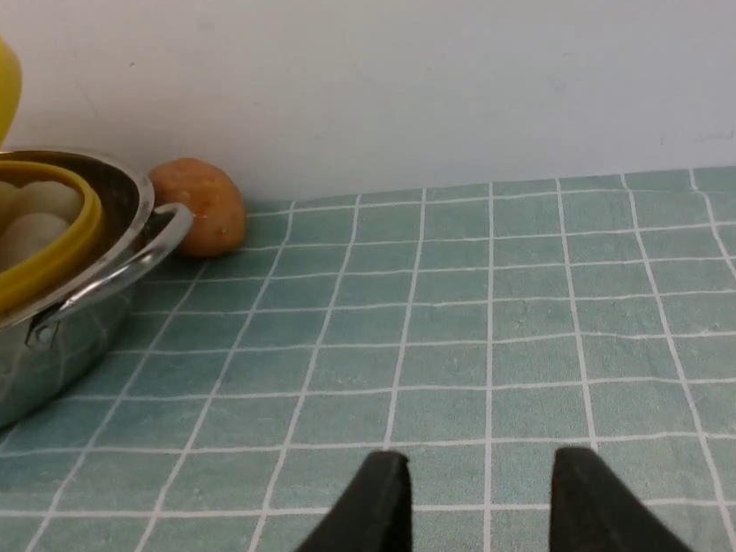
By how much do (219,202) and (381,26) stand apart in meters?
0.139

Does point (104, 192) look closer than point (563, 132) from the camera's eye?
Yes

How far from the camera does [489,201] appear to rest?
0.500 metres

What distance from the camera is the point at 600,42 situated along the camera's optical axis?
459mm

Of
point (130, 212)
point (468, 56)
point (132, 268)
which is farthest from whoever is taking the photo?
point (468, 56)

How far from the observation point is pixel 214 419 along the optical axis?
0.365m

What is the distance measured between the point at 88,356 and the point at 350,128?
0.214 metres

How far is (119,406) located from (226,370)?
0.166ft

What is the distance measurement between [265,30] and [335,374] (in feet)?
0.731

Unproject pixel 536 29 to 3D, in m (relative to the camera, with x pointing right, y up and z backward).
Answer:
(0.097, 0.142, -0.460)

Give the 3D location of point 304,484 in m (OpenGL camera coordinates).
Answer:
(-0.025, -0.083, -0.321)

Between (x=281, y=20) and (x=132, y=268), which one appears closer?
(x=132, y=268)

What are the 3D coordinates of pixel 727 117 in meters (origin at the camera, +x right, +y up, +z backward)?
(0.218, 0.096, -0.474)

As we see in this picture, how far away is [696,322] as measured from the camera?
14.35 inches

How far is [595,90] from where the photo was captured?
0.476m

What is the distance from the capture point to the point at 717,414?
1.027ft

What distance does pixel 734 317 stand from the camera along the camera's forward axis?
36.4 cm

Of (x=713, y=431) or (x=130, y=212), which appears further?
(x=130, y=212)

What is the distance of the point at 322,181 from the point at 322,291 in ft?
0.391

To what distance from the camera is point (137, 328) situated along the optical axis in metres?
0.442

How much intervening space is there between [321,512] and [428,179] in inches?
10.83

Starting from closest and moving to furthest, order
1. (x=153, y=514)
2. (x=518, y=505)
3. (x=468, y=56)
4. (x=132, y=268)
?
(x=518, y=505)
(x=153, y=514)
(x=132, y=268)
(x=468, y=56)

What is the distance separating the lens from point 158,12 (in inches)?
19.16
